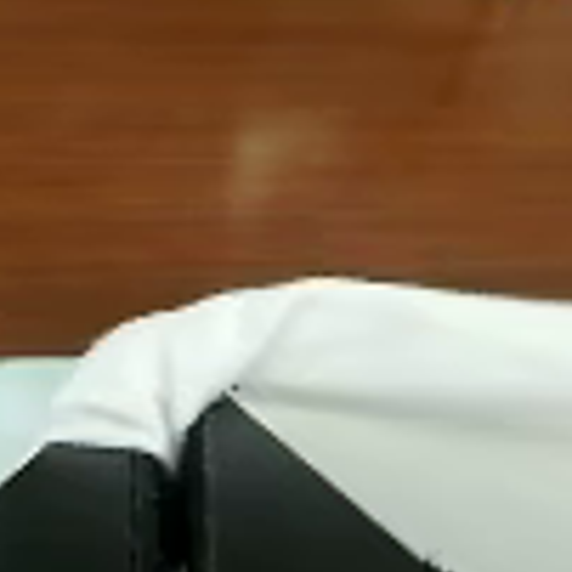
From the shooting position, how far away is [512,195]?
1.08 m

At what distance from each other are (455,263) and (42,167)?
31.8 cm

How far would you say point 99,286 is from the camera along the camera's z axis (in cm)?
94.0

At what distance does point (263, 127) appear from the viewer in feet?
3.59

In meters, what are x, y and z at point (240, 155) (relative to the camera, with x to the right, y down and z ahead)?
(-0.035, -0.102, 1.064)

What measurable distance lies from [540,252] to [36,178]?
383 mm

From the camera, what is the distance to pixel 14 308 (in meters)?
0.91

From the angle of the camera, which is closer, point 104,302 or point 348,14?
point 104,302

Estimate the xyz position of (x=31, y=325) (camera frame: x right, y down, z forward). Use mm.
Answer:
(-170, 27, 903)

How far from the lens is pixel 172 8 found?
1.19 meters

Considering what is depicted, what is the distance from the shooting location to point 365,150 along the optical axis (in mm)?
1095

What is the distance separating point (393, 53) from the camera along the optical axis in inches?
47.10

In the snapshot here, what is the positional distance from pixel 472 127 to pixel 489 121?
18 mm

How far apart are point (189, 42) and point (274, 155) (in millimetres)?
156

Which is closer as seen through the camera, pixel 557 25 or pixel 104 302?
pixel 104 302

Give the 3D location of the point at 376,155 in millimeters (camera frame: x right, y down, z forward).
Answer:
(72, -104, 1091)

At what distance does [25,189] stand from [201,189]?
0.13 metres

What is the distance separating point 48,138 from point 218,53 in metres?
0.19

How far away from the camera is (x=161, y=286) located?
95.0 cm

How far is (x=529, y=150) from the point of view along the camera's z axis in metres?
1.13
